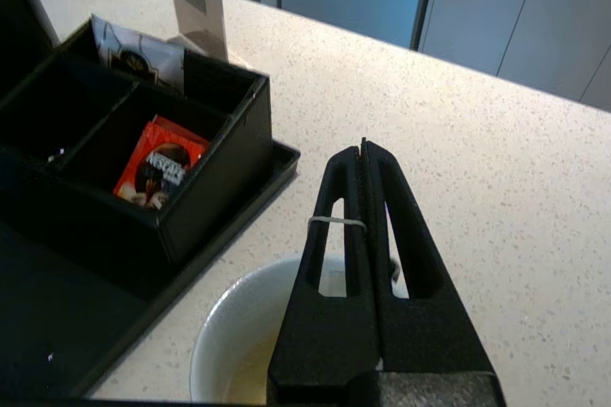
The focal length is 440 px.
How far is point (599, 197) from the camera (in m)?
0.349
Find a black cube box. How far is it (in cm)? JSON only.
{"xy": [55, 138], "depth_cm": 33.5}
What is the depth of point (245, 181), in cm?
30.6
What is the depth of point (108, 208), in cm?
24.4
